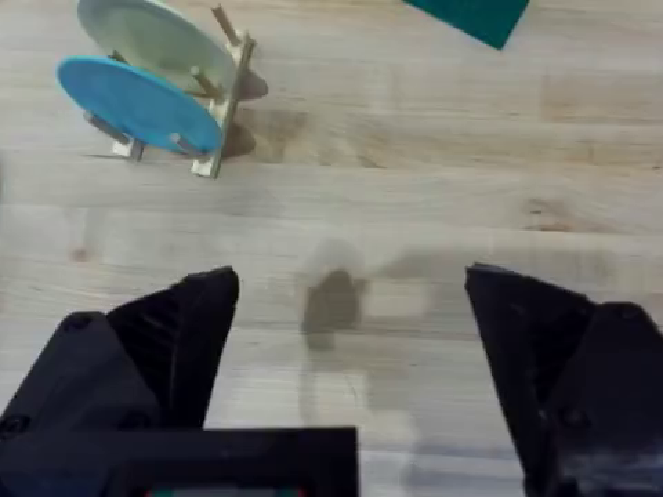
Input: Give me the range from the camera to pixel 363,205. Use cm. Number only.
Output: 41.4
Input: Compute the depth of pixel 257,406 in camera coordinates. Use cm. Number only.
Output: 40.4
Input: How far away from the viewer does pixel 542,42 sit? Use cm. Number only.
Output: 41.7
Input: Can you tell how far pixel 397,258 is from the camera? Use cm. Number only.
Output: 40.8
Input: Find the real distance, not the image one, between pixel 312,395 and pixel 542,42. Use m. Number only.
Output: 0.349
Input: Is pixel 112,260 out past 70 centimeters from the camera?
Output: No.
